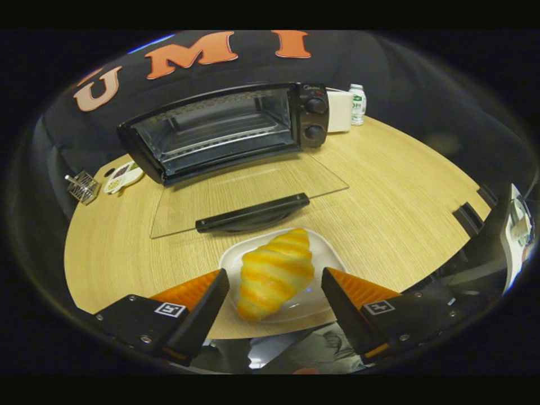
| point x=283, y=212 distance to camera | 9 inches |
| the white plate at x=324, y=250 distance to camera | 8 inches |
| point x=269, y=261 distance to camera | 7 inches |
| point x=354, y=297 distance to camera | 3 inches |
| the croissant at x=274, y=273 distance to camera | 6 inches |
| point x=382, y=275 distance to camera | 7 inches |
